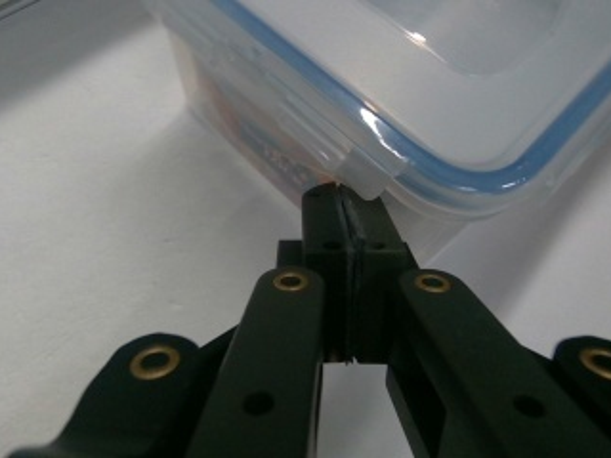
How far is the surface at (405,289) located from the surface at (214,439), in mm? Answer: 41 millimetres.
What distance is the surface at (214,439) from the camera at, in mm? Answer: 47 millimetres.
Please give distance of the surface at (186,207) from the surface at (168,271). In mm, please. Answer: 24 millimetres.
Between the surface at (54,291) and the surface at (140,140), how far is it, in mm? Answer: 61 millimetres.
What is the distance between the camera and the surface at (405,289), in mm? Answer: 73 millimetres.
